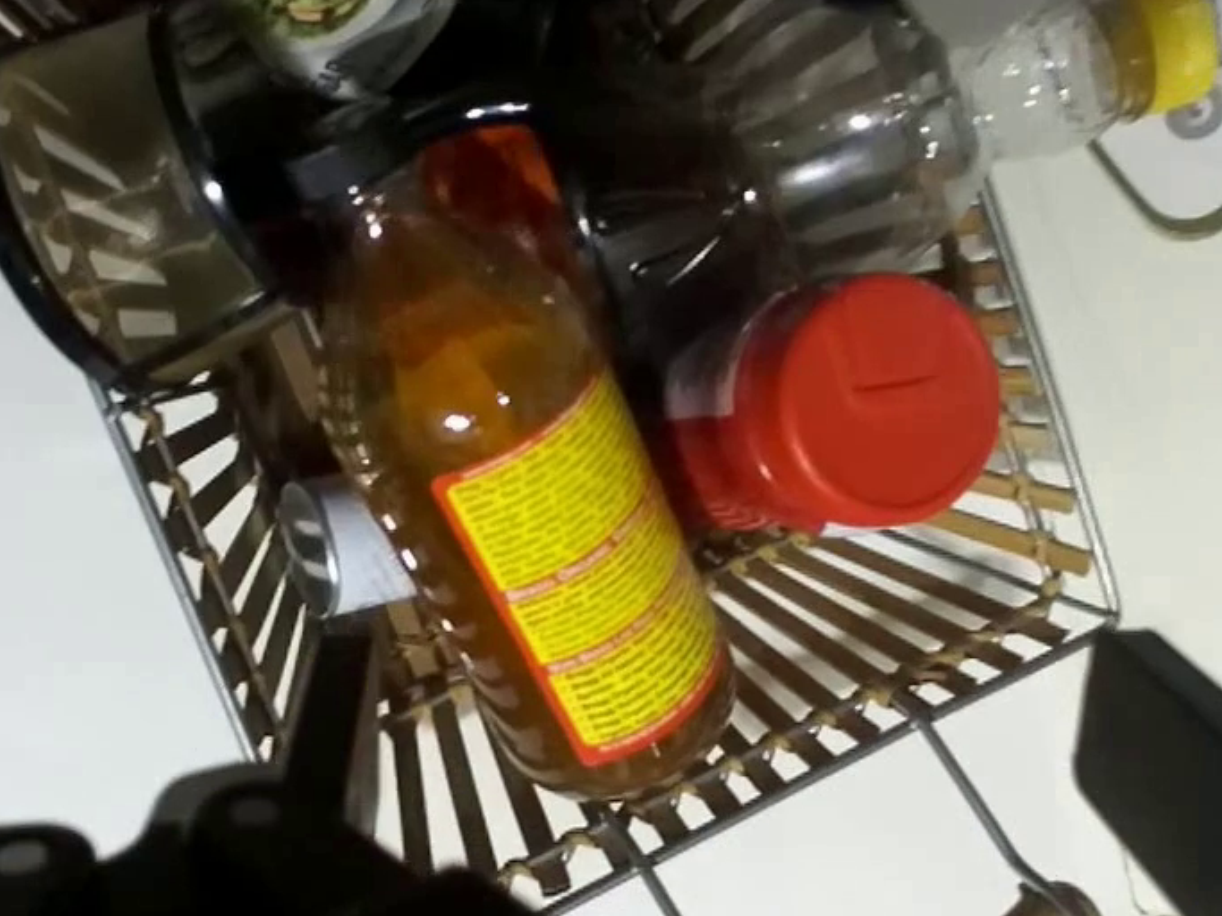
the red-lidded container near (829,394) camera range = 31.8 centimeters
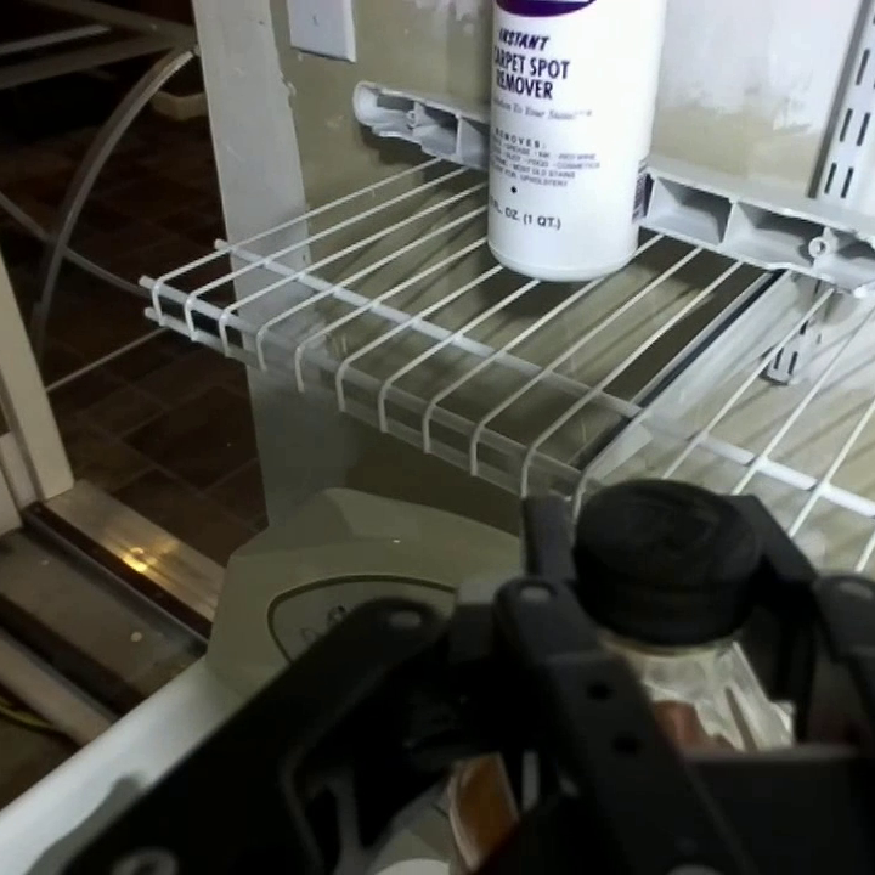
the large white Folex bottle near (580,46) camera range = 38.9 centimeters
